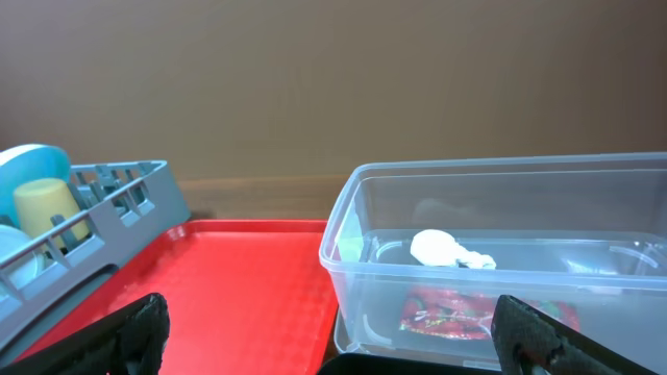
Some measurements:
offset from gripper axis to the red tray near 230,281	left: 121 millimetres and down: 200 millimetres
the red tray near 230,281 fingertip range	340 millimetres
